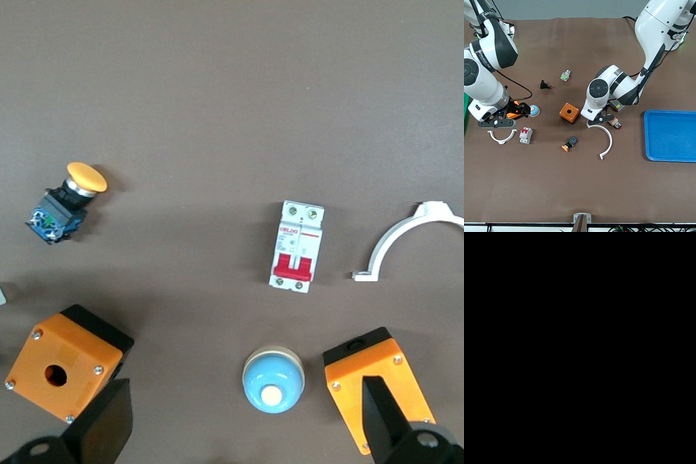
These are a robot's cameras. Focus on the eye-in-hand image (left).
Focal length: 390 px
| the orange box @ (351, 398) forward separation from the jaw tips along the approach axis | 16.9 centimetres |
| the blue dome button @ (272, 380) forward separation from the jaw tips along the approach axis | 19.8 centimetres |
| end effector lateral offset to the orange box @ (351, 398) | Right by 8.2 centimetres |
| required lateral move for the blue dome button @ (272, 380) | Right |
